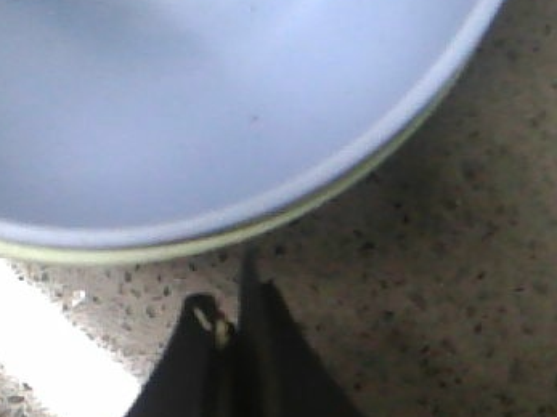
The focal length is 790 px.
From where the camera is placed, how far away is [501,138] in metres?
0.178

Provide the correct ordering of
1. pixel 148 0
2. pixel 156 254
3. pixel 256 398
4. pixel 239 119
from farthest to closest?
pixel 148 0
pixel 239 119
pixel 156 254
pixel 256 398

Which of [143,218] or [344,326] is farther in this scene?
[344,326]

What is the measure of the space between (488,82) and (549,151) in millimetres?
20

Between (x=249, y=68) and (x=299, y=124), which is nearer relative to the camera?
(x=299, y=124)

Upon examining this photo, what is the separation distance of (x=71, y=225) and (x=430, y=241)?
0.085m

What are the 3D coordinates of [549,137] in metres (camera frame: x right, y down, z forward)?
(0.059, -0.016, 0.178)

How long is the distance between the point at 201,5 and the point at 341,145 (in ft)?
0.216

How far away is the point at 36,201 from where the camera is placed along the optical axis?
0.402 ft

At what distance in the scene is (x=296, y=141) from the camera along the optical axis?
125 mm

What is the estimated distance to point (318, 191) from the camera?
0.374 feet

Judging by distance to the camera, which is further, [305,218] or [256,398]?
[305,218]

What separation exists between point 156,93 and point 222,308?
0.190 feet

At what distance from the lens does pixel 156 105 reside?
148mm

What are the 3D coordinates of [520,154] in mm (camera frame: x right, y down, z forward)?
(53, -12, 177)

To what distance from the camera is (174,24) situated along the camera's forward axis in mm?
162

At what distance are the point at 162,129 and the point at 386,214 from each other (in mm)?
57

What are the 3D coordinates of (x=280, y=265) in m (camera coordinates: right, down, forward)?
(0.000, 0.012, 0.173)

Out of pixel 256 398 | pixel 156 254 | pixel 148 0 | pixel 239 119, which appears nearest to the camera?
pixel 256 398

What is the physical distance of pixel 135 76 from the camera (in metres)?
0.153

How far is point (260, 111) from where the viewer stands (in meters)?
0.140

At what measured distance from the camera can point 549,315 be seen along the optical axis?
171 mm
